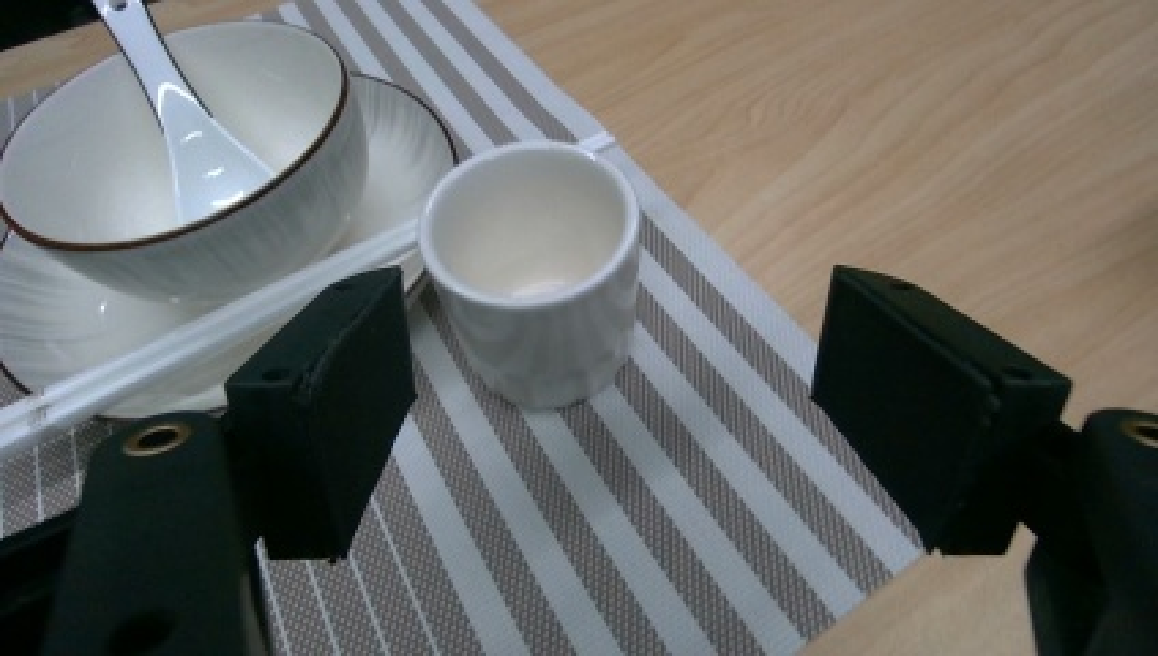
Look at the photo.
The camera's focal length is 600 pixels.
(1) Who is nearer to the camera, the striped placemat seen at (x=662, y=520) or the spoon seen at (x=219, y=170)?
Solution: striped placemat
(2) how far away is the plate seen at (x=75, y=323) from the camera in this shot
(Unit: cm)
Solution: 22.0
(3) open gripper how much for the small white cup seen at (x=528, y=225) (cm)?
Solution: 5.8
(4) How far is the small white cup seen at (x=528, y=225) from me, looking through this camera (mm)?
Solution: 204
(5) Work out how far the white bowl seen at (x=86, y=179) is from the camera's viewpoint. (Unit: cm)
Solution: 21.4
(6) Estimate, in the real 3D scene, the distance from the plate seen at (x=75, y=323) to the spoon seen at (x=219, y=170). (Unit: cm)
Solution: 7.8
